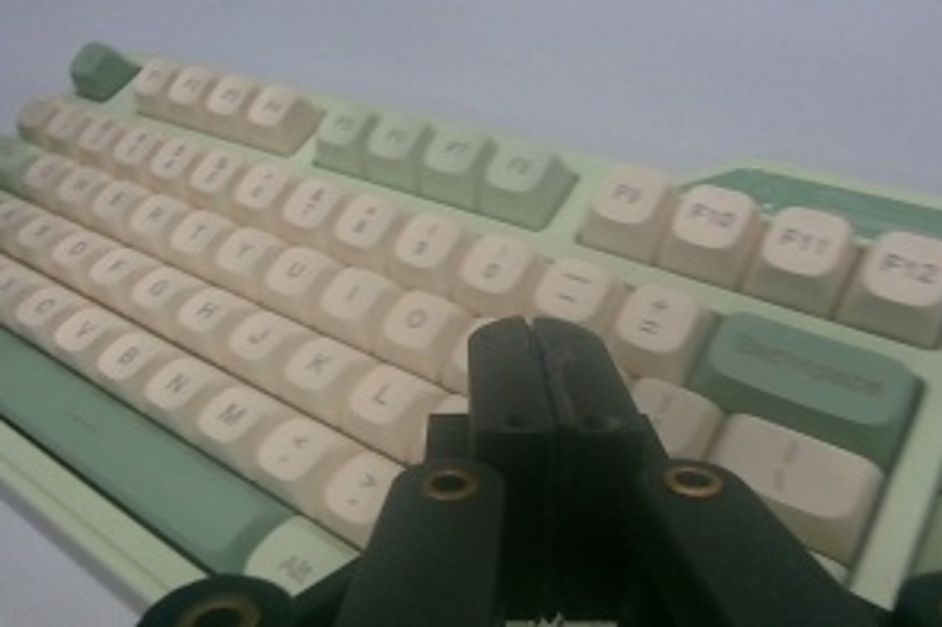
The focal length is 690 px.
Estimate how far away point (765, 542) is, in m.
0.065
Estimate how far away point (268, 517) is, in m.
0.135
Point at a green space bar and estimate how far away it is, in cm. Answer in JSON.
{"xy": [182, 494], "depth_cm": 14.2}
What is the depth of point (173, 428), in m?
0.154
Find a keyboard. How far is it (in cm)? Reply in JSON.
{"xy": [170, 310], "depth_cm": 17.0}
